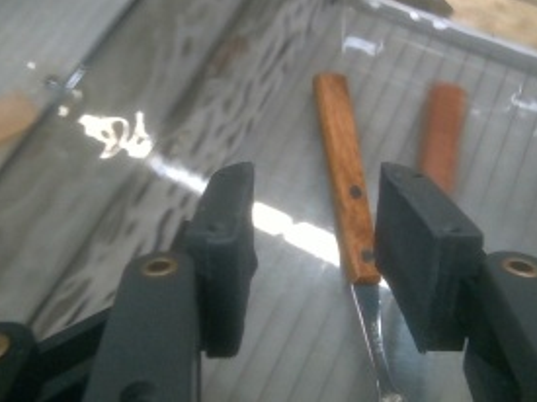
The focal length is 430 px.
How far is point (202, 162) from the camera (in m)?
0.20
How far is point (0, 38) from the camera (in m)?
0.24
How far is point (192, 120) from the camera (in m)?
0.20
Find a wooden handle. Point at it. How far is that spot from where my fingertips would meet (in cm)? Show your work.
Where the fingertips would meet: at (312, 192), depth ≈ 11.2 cm
Wooden handle: at (356, 227), depth ≈ 18.0 cm
Ahead = object depth − fingertip depth = 18.0 − 11.2 = 6.8 cm
Right of the fingertips ≈ 2.4 cm
Down from the fingertips ≈ 1.9 cm
Straight-line distance = √(ahead² + right² + down²) = √(6.8² + 2.4² + 1.9²) = 7.5 cm
